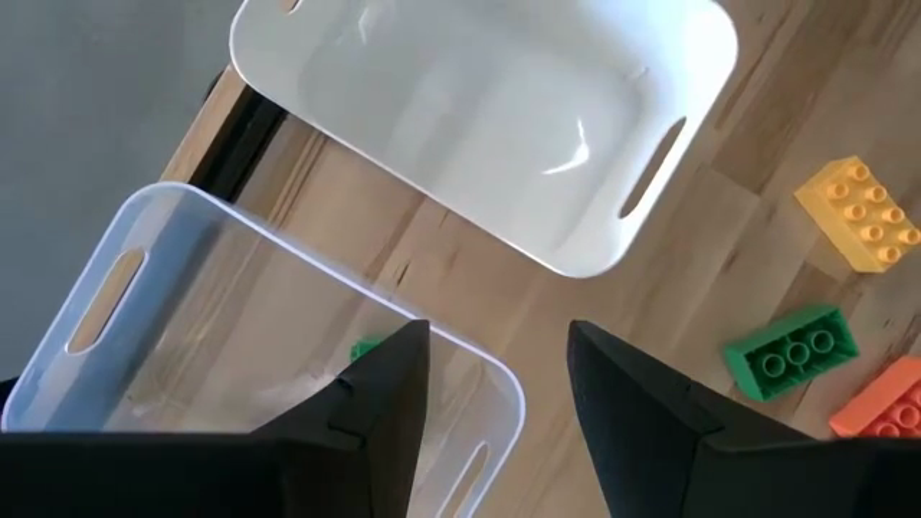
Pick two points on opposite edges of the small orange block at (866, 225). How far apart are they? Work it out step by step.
Actual span ~ 6.7 cm
Edges: (821, 170), (895, 260)
Apparent span = sqrt((895 - 821)**2 + (260 - 170)**2) = 117 px
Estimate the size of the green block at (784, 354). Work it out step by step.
Actual span ~ 6.9 cm
Edges: (735, 378), (847, 325)
Apparent span = sqrt((847 - 735)**2 + (378 - 325)**2) = 124 px
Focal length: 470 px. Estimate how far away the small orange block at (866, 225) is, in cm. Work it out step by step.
Distance from the camera = focal length * actual span / apparent span = 470 * 6.7 / 117 = 26.9 cm
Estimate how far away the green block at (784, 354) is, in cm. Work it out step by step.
Distance from the camera = focal length * actual span / apparent span = 470 * 6.9 / 124 = 26.2 cm
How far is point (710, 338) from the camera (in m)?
0.29
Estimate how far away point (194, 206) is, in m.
0.23
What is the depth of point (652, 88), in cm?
27.0
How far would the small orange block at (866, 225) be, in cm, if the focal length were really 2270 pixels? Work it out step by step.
Distance from the camera = focal length * actual span / apparent span = 2270 * 6.7 / 117 = 130.0 cm
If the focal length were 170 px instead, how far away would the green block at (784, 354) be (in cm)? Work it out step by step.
Distance from the camera = focal length * actual span / apparent span = 170 * 6.9 / 124 = 9.5 cm
